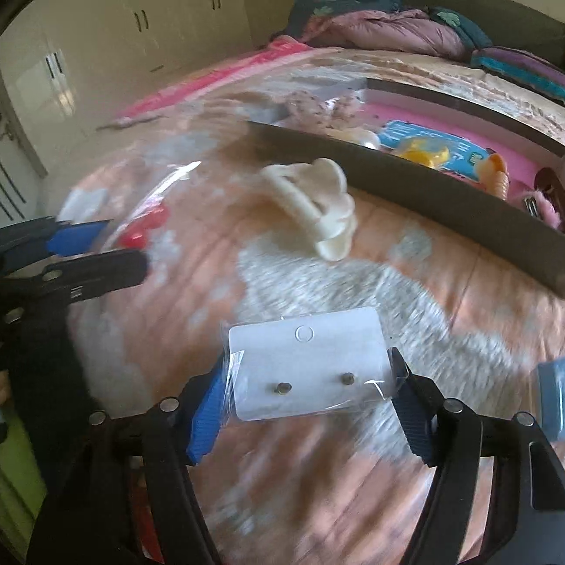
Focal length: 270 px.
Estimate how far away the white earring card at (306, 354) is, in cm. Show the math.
Actual size ≈ 3.8 cm
Edges: (301, 316), (315, 414)
Apparent size = √((315 − 301)² + (414 − 316)²) = 99 px
Depth = focal length × actual size ÷ apparent size = 270 × 3.8 ÷ 99 = 10.4 cm
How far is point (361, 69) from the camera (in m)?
0.442
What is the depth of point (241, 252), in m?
0.165
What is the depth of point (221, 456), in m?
0.105
